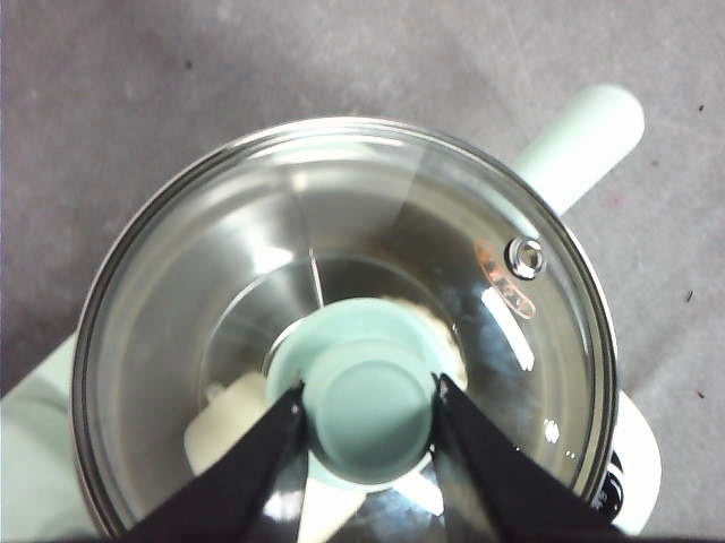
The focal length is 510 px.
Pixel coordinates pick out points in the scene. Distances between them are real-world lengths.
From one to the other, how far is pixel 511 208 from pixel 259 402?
0.11 metres

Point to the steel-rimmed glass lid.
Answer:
[543,339]

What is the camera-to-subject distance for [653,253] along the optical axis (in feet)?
1.07

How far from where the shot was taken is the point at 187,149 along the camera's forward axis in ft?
0.97

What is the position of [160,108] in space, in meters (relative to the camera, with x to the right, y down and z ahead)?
(-0.121, -0.094, 0.296)

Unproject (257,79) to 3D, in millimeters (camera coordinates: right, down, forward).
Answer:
(-67, -114, 305)

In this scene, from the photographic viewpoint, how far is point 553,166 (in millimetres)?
197

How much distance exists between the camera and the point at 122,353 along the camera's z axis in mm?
158

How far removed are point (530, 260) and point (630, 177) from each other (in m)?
0.21

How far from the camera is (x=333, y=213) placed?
17.1 cm

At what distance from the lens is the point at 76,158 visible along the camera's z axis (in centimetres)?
28.8

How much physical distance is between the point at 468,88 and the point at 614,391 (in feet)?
0.72

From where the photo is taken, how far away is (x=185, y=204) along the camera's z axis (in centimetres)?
15.6

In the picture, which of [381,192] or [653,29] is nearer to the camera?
[381,192]

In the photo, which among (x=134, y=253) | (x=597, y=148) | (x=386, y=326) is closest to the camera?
(x=386, y=326)

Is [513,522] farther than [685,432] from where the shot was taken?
No

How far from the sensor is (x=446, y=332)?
178mm

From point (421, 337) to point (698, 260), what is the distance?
0.29 m
